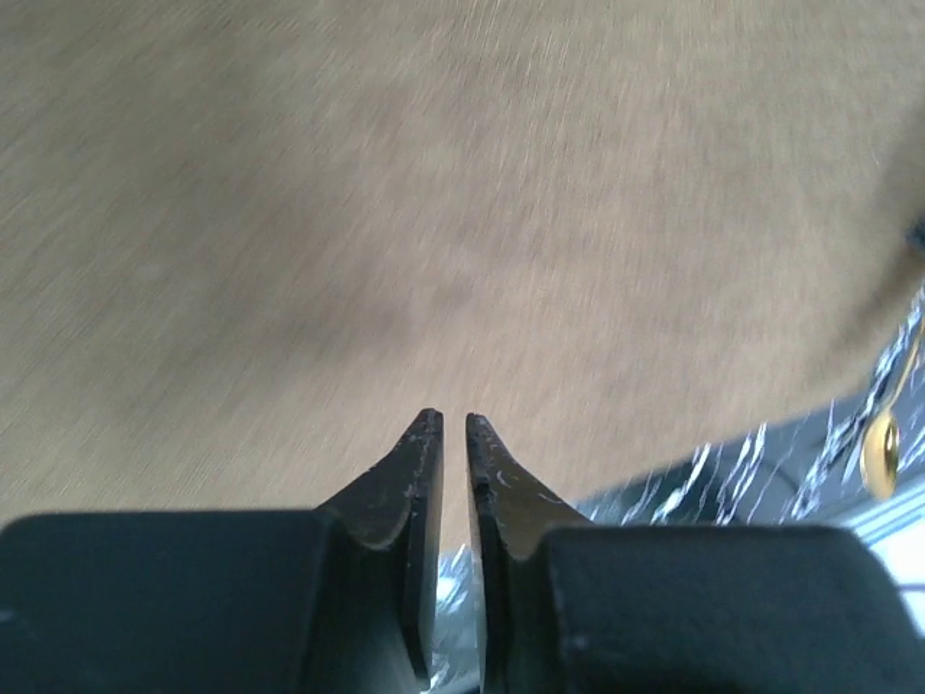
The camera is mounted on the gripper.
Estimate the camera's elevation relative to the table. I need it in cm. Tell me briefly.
The camera is at 14.0 centimeters.
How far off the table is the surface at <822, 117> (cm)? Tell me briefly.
It's 0.0 centimeters up.
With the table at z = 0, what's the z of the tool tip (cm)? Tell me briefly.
I'd estimate 3.7 centimeters.
